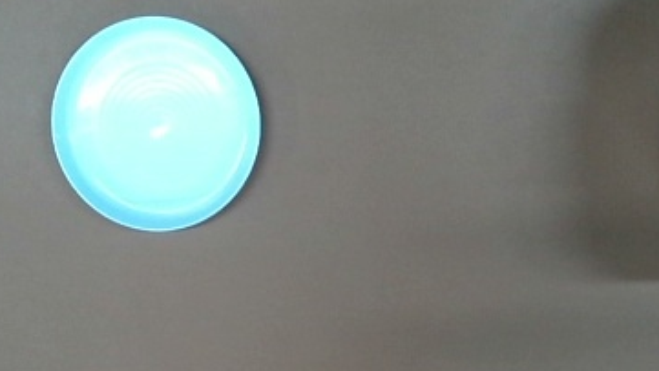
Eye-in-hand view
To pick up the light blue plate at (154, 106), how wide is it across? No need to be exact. 0.18m.
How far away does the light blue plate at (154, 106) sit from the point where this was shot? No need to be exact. 0.62m.
